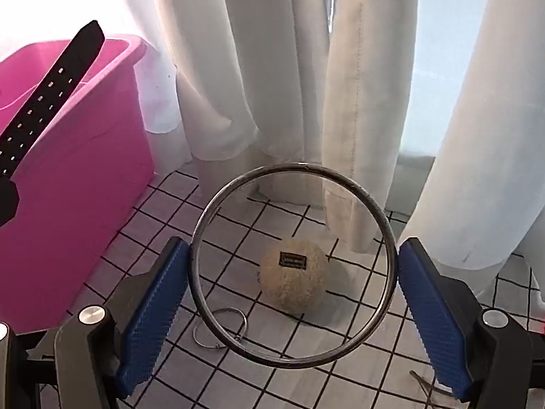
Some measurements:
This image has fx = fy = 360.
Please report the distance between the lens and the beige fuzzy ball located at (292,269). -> About 31.4 cm
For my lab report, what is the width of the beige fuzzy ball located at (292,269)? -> About 6.1 cm
